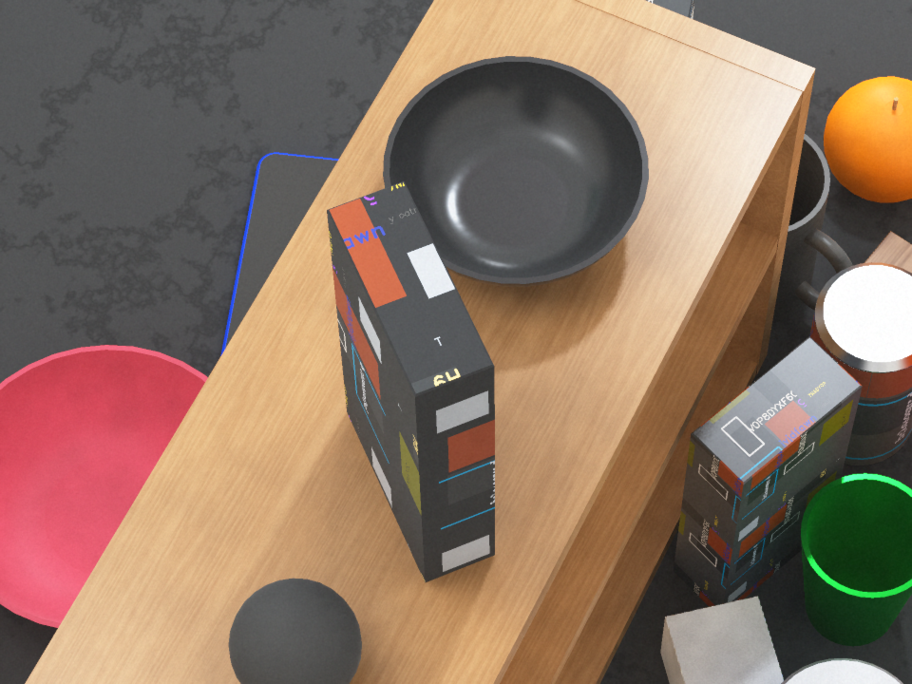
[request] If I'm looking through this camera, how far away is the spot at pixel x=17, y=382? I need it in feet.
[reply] 5 feet.
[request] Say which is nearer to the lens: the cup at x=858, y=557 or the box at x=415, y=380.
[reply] The box.
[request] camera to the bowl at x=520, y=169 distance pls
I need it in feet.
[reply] 5 feet.
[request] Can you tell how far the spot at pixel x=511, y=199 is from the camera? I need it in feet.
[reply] 5 feet.
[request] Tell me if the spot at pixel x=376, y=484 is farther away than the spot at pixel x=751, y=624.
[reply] No.
